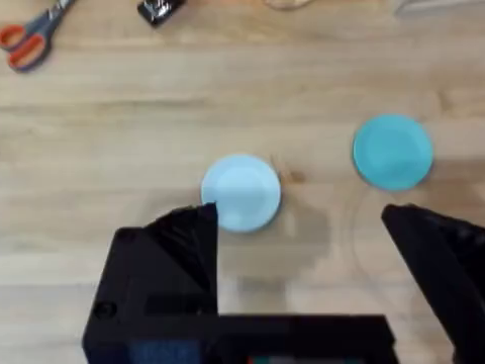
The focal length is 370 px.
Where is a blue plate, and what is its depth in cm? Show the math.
Pixel: (241, 185)
Edge pixels: (219, 161), (265, 223)
Apparent size = √((265 - 219)² + (223 - 161)²) = 77 px
Physical size ≈ 11.3 cm
Depth = focal length · physical size / apparent size = 370 · 11.3 / 77 = 54.3 cm
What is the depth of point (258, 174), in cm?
54.0
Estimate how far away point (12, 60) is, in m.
0.565
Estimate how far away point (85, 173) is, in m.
0.551
